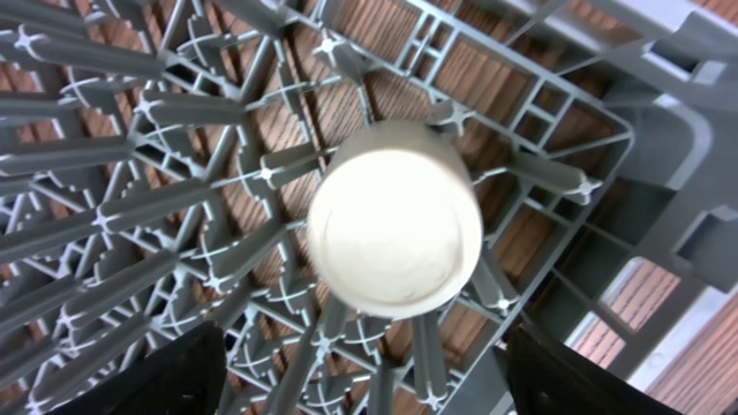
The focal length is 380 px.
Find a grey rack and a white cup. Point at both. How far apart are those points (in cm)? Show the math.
Grey rack: pixel (173, 115), depth ~ 17.1 cm
White cup: pixel (396, 219), depth ~ 11.8 cm
Difference in the image plane ~ 10.8 cm
Depth difference = 17.1 - 11.8 = 5.3 cm
Straight-line distance = sqrt(difference in the image plane**2 + depth difference**2) = sqrt(10.8**2 + 5.3**2) = 12.0 cm
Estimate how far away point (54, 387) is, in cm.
19.2
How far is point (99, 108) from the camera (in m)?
0.229
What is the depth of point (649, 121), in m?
0.185
